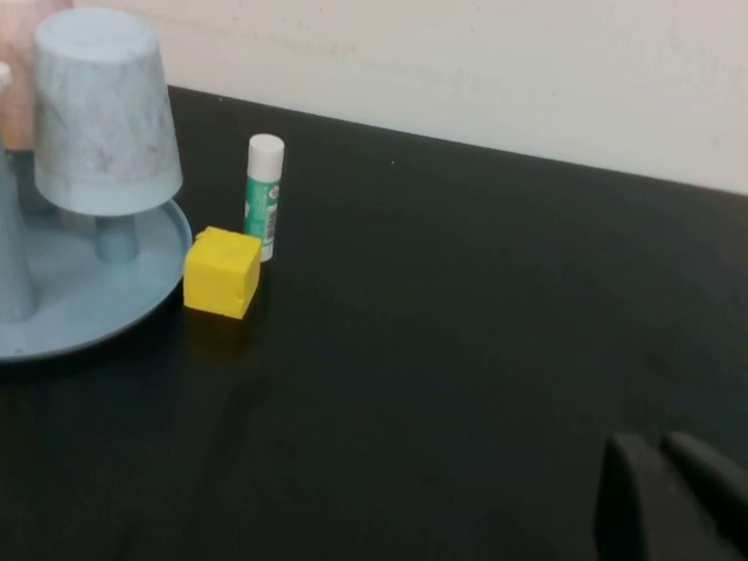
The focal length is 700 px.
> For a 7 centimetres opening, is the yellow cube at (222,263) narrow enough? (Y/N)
Y
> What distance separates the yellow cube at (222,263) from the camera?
34 centimetres
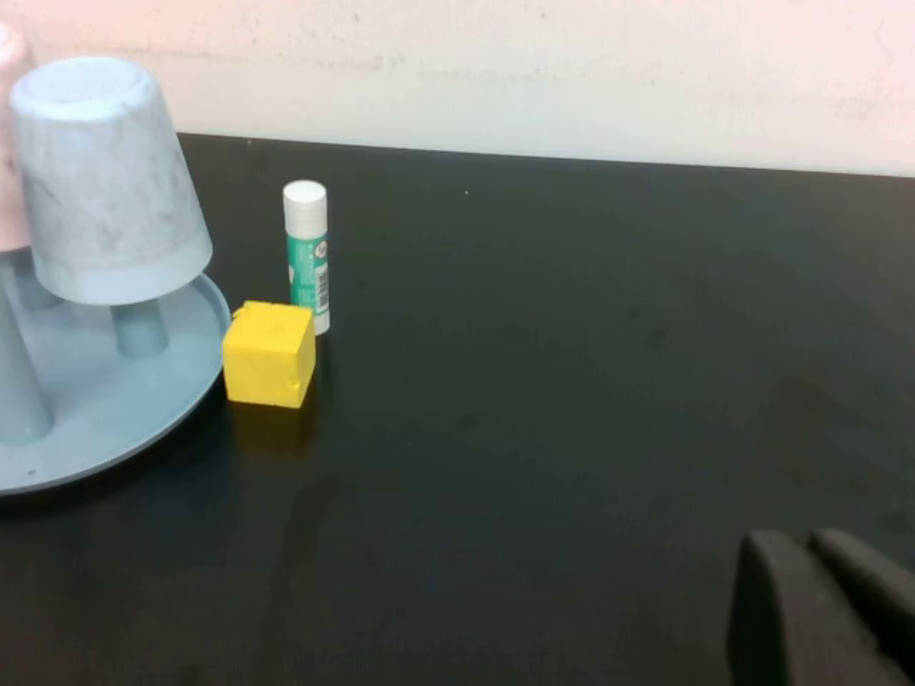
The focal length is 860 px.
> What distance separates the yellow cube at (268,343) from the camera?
34 centimetres
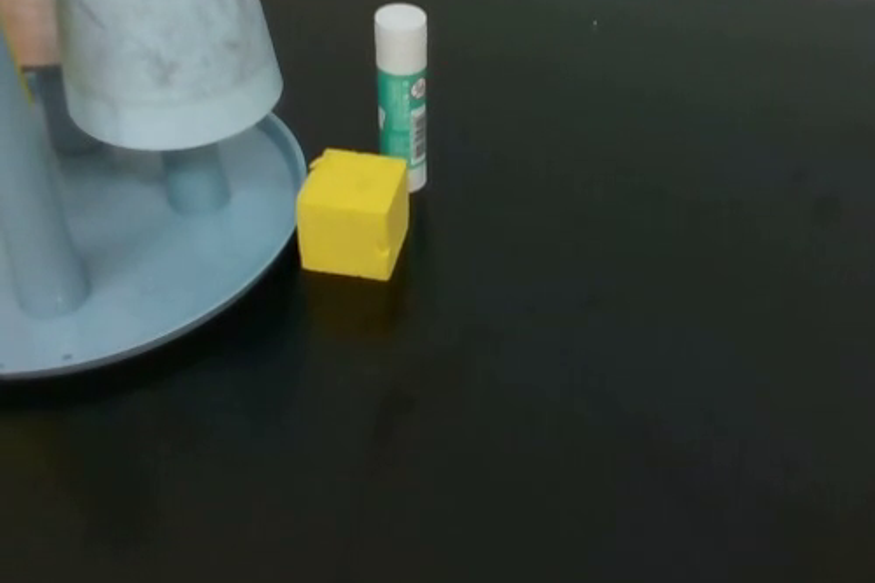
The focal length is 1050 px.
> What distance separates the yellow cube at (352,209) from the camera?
34 centimetres
